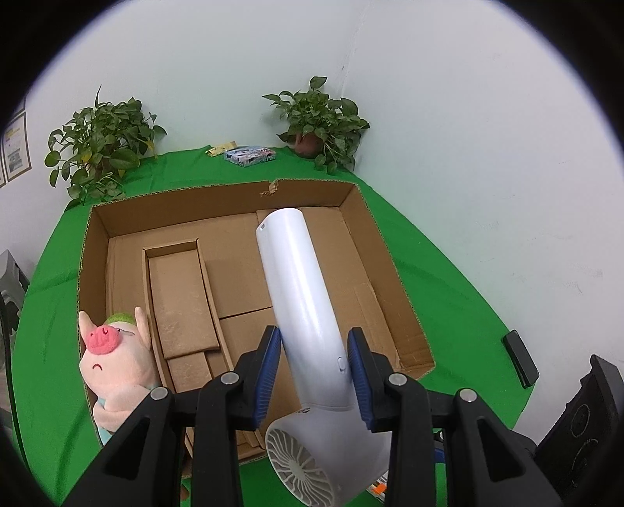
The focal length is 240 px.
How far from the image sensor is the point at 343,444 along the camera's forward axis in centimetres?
7.4

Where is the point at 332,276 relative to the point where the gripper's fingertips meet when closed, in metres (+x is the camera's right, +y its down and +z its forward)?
(0.031, -0.023, 0.276)

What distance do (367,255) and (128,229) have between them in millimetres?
417

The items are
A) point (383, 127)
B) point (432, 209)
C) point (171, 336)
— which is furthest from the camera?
point (383, 127)

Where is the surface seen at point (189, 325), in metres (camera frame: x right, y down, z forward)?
(-0.148, 0.067, 0.251)

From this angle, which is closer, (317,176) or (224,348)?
(224,348)

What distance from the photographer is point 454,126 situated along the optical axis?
555 mm

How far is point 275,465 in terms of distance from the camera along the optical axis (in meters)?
0.098

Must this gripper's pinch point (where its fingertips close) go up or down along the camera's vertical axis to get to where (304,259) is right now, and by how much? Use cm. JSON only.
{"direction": "up", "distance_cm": 4.0}

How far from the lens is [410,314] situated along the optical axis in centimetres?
35.6

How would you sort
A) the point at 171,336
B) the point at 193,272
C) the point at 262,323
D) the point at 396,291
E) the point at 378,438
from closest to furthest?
the point at 378,438 < the point at 171,336 < the point at 193,272 < the point at 262,323 < the point at 396,291

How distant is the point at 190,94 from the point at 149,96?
196 millimetres

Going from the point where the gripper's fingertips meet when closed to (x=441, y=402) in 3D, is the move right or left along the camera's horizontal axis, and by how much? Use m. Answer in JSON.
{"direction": "right", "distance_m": 0.043}

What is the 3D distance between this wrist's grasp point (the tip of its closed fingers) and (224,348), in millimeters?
155

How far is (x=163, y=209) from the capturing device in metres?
0.307

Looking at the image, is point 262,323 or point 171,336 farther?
point 262,323

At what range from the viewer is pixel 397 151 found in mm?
805

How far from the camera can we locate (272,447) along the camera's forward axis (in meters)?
0.096

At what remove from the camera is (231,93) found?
2.706 ft

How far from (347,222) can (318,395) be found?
0.406 meters

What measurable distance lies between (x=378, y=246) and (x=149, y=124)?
1090 mm

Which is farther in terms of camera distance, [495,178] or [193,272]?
[495,178]

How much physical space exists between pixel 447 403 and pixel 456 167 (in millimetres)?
756

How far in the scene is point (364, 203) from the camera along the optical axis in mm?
418

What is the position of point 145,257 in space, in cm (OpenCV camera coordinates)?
(-21.1, -1.5, 24.5)

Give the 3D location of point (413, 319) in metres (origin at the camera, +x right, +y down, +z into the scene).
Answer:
(0.156, 0.079, 0.349)

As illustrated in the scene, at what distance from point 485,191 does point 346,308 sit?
540 millimetres
